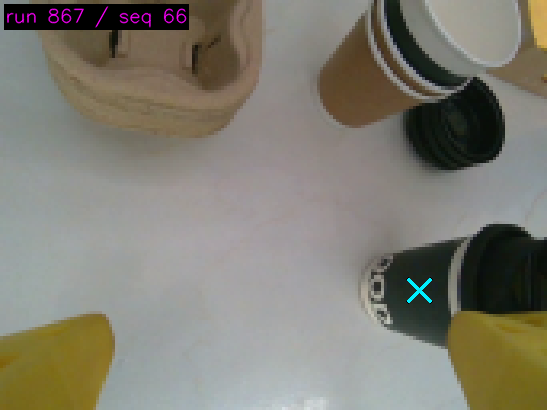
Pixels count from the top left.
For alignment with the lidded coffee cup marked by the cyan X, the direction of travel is right.
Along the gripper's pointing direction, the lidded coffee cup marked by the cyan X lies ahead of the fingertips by 10.4 centimetres.
